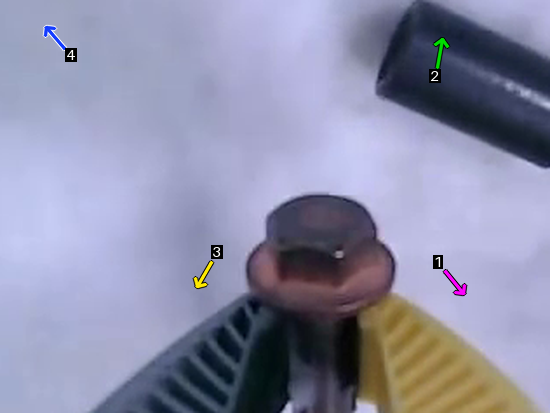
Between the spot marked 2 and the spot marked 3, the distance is 6.6 centimeters.
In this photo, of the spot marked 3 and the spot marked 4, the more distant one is the spot marked 3.
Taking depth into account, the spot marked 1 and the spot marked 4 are 8.7 centimeters apart.
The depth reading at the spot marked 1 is 14.7 centimeters.
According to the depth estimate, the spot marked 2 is 11.8 centimeters from the camera.
